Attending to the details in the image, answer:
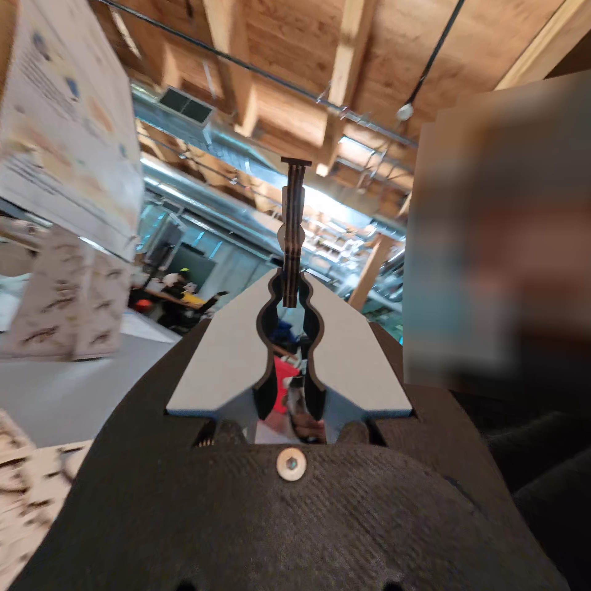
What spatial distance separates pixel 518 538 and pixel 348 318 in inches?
2.56

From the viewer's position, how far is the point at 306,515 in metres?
0.04

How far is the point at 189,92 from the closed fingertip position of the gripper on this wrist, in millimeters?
4929

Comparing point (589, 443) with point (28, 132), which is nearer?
point (589, 443)

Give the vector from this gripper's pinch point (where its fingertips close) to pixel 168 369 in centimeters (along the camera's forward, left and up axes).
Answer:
(-7.8, 3.8, -3.7)

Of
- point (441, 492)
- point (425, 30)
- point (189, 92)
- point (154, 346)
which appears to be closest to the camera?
point (441, 492)

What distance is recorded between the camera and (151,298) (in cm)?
332.6

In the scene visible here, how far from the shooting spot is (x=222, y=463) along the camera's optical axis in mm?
50

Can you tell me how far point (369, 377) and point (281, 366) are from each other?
0.57 meters

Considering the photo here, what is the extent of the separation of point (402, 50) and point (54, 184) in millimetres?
2857

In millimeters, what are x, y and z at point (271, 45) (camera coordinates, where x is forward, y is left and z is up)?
(2528, 246, 2553)

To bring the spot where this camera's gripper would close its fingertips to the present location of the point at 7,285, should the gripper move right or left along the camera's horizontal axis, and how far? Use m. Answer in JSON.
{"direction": "left", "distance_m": 0.479}

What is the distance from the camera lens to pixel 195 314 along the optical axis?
404.6cm

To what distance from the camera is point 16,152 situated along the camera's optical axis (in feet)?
0.86

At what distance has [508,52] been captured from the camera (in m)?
1.79

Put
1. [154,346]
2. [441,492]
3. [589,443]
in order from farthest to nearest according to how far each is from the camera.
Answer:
1. [154,346]
2. [589,443]
3. [441,492]

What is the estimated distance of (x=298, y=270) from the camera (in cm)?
13.9

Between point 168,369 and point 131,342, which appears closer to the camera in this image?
point 168,369

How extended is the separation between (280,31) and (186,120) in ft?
4.36

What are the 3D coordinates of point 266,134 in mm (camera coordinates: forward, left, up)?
(3685, 428, 2399)

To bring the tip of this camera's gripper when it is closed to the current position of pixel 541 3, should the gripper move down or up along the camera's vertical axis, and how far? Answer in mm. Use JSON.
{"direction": "up", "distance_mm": 1799}

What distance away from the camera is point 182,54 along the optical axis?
123.91 inches

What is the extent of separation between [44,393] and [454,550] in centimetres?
36.5

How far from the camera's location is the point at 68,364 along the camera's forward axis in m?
0.34

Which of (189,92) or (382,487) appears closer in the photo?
(382,487)

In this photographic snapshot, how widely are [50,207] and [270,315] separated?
374 millimetres

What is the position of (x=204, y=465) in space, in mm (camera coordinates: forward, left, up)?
(50, 18, -34)
